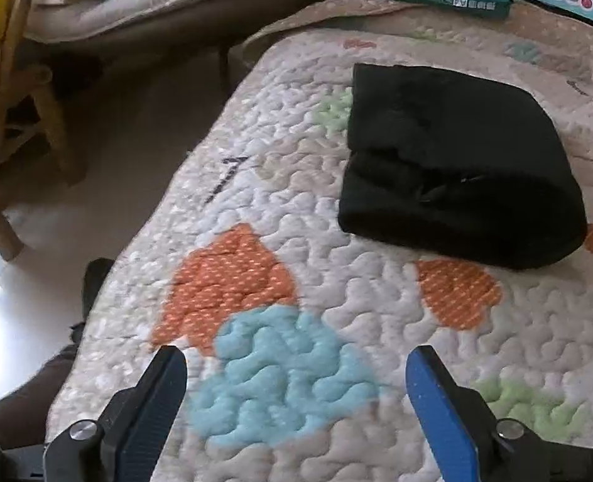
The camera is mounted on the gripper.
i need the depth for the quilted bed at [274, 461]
It's about 161 mm away.
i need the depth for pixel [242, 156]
It's about 319 mm away.
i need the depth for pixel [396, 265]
It's about 238 mm away.
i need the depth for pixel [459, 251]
It's about 241 mm away.
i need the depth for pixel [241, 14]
It's about 523 mm away.
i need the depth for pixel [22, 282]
It's about 634 mm away.
